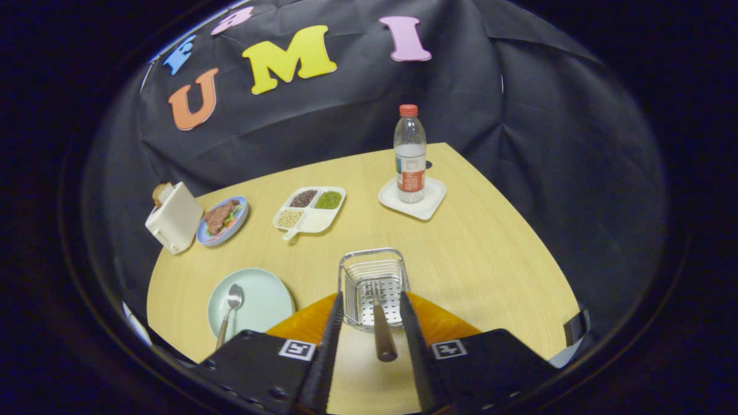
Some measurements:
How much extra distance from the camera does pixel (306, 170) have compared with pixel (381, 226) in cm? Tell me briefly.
The range offset of pixel (306, 170) beyond pixel (381, 226) is 25.6 cm.
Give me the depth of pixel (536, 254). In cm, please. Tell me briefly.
Pixel (536, 254) lies at roughly 24.0 cm from the camera.
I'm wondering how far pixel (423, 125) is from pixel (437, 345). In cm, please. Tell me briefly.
The distance separating pixel (437, 345) and pixel (423, 125) is roughly 84.0 cm.
